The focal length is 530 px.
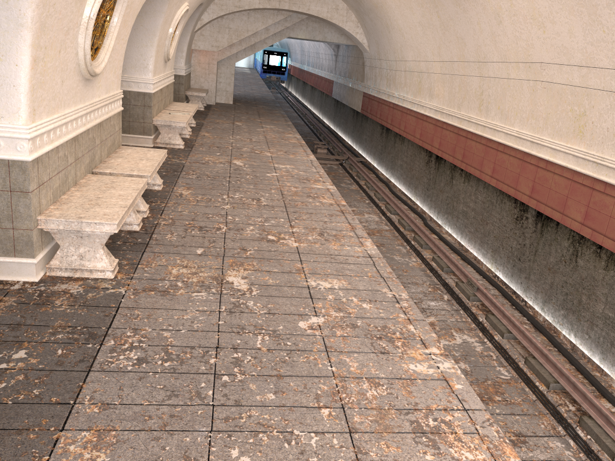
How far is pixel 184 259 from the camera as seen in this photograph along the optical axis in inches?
197

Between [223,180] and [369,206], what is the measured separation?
4.79m

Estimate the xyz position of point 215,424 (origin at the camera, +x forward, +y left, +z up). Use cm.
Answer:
(288, 50, -105)

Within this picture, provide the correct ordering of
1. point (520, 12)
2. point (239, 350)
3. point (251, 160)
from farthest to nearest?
1. point (251, 160)
2. point (520, 12)
3. point (239, 350)

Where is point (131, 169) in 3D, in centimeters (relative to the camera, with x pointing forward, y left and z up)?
(596, 197, 68)

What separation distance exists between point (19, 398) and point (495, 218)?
7282mm

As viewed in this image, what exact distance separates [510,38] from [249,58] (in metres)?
47.2

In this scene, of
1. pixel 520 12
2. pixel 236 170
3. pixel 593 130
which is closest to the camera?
pixel 593 130

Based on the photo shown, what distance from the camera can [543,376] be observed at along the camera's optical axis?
18.2ft

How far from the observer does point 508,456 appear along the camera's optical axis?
289 cm

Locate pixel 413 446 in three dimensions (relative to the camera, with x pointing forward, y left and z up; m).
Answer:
(2.88, -0.57, -1.17)

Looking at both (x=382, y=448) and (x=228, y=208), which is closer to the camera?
(x=382, y=448)

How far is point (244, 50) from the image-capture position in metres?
18.0

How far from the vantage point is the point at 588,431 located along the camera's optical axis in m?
4.81

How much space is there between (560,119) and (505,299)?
253 cm

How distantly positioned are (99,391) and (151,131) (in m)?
7.48

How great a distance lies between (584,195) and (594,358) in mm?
1862

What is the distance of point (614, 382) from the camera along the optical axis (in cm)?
562

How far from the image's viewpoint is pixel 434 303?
24.3 feet

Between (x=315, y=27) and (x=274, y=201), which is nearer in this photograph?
(x=274, y=201)

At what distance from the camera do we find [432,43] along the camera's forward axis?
10.7 meters

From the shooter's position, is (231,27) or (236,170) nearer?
(236,170)

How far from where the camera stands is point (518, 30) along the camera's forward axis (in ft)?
23.9
